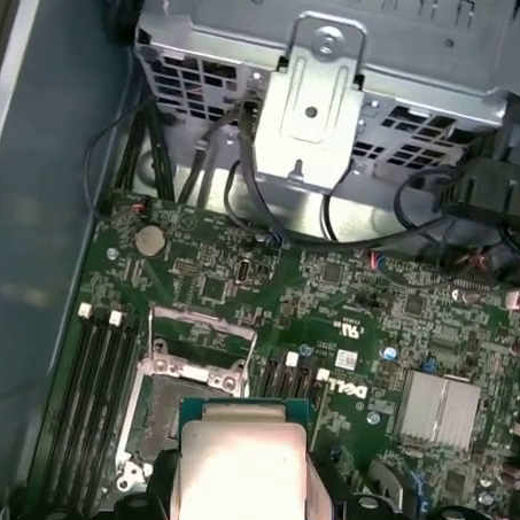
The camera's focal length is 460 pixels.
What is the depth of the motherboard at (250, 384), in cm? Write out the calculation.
True span ≈ 30.4 cm
Opposite edges: (63, 345), (513, 440)
Span in pixels = √((513 − 63)² + (440 − 345)²) = 460 px
Distance from the camera = focal length × true span ÷ span in pixels = 460 × 30.4 ÷ 460 = 30.4 cm
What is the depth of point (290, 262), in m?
0.306
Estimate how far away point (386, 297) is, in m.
0.303
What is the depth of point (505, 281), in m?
0.301
